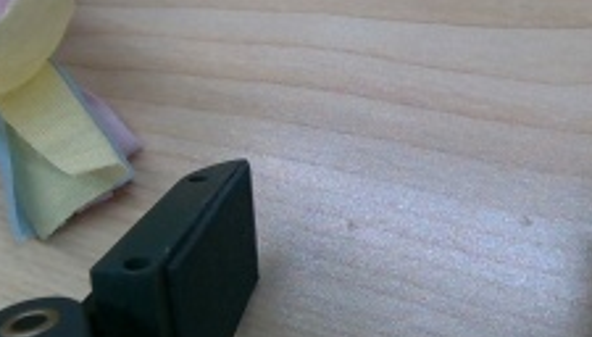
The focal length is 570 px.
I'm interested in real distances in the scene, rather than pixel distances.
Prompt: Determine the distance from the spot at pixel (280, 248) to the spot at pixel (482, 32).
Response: Straight line: 0.067 m.

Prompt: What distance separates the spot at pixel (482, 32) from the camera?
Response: The camera is 0.126 m from the spot at pixel (482, 32).

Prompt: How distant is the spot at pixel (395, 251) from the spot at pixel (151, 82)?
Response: Around 0.066 m.

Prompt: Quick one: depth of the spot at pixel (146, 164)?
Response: 0.122 m from the camera.

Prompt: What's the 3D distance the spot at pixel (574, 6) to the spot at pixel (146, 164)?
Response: Roughly 0.102 m.

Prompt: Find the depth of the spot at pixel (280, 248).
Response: Around 0.108 m.

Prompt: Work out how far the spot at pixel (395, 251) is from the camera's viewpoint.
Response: Somewhere near 0.104 m.

